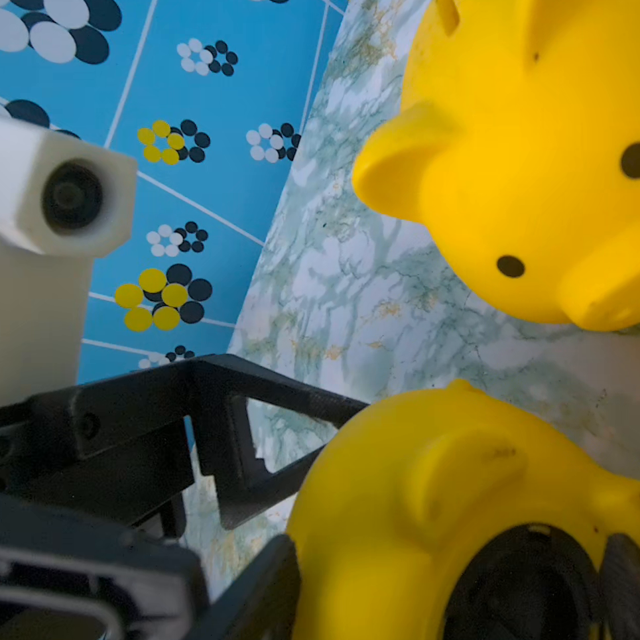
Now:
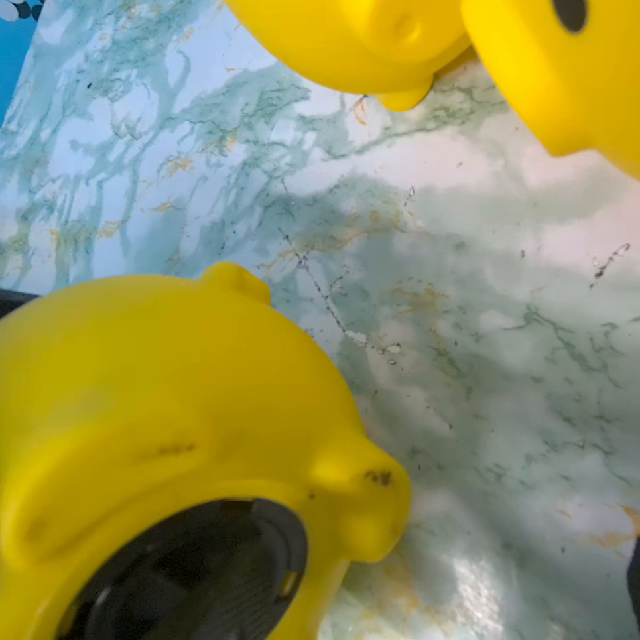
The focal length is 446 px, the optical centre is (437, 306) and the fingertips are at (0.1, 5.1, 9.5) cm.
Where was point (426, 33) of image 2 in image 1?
[633, 312]
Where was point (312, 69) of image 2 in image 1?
[518, 311]
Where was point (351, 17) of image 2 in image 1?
[567, 311]
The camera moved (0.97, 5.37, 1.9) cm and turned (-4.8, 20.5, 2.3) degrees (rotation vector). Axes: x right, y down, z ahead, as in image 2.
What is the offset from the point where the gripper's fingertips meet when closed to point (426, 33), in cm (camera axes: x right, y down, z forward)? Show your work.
Same point in image 1: (633, 312)
Lens distortion: small
Without the rotation = (633, 312) rotated by (4.8, -20.5, -2.3) degrees = (462, 271)
Shift in y = 271 - 33 = 238 px
Pixels from centre = 271 - 306 = -35 px
Depth = (focal length · move down - pixels from centre · move ahead) / shift = (446 · 5.37 - (-35) · 1.9) / 238 = (2395.02 - (-66.5)) / 238 = 2461.52 / 238 = 10.3 cm
Right of the camera ≈ -0.3 cm
Down from the camera ≈ -5.9 cm
Offset = (right, down, depth) - fingertips = (-0.3, -5.9, 10.3) - (0.1, 5.1, 9.5) = (-0.4, -11.0, 0.8) cm
Between the fingers? no
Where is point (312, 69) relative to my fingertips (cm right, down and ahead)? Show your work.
Same point in image 1: (518, 311)
Lens distortion: small
Without the rotation = (518, 311) rotated by (4.8, -20.5, -2.3) degrees = (356, 273)
Shift in y = 273 - 69 = 204 px
Pixels from centre = 273 - 306 = -33 px
Depth = (focal length · move down - pixels from centre · move ahead) / shift = (446 · 5.37 - (-33) · 1.9) / 204 = (2395.02 - (-62.7)) / 204 = 2457.72 / 204 = 12.0 cm
Right of the camera ≈ -3.4 cm
Down from the camera ≈ -6.0 cm
Offset = (right, down, depth) - fingertips = (-3.4, -6.0, 12.0) - (0.1, 5.1, 9.5) = (-3.5, -11.1, 2.5) cm
Between the fingers? no
